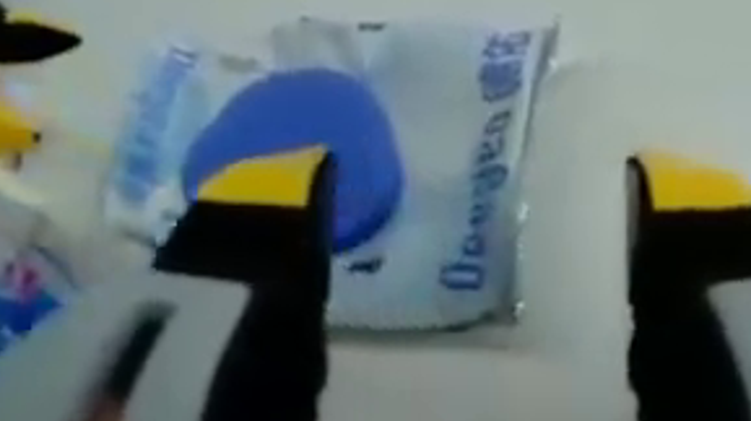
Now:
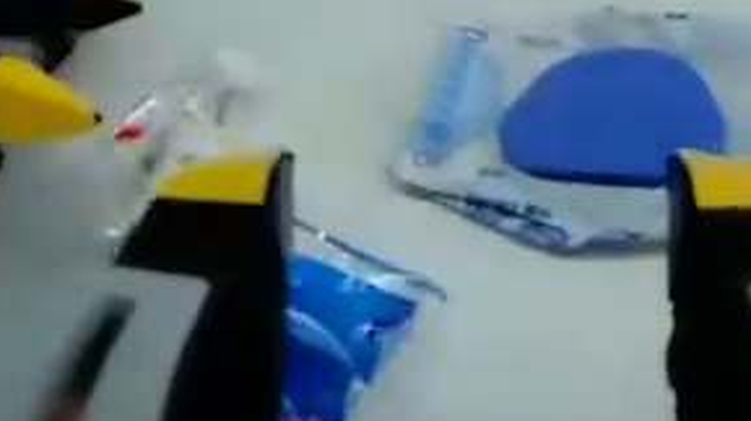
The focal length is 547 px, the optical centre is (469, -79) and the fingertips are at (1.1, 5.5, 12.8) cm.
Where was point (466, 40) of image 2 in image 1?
[174, 64]
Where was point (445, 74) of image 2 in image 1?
[141, 103]
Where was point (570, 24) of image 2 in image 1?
[267, 42]
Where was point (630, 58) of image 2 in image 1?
[308, 81]
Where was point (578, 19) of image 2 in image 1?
[274, 35]
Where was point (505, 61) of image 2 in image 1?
[208, 86]
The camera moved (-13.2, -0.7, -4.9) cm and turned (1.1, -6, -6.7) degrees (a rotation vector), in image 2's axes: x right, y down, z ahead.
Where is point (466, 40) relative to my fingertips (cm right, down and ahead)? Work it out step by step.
Same point in image 1: (174, 64)
Lens distortion: too large to triangulate
Depth ≈ 30.7 cm
Right of the camera = (x − centre x) × depth ÷ focal length = (466 − 469) × 30.7 ÷ 547 = -0.2 cm
Down from the camera = (y − centre y) × depth ÷ focal length = (40 − (-79)) × 30.7 ÷ 547 = 6.7 cm
Offset = (right, down, depth) − fingertips = (-0.2, 6.7, 30.7) − (1.1, 5.5, 12.8) = (-1.3, 1.2, 17.9) cm
Between the fingers? no
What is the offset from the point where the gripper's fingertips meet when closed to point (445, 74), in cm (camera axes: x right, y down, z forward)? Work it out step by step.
Same point in image 1: (141, 103)
Lens distortion: too large to triangulate
Depth ≈ 29.1 cm
Right of the camera ≈ -1.3 cm
Down from the camera ≈ 8.3 cm
Offset = (right, down, depth) − fingertips = (-1.3, 8.3, 29.1) − (1.1, 5.5, 12.8) = (-2.4, 2.8, 16.3) cm
Between the fingers? no
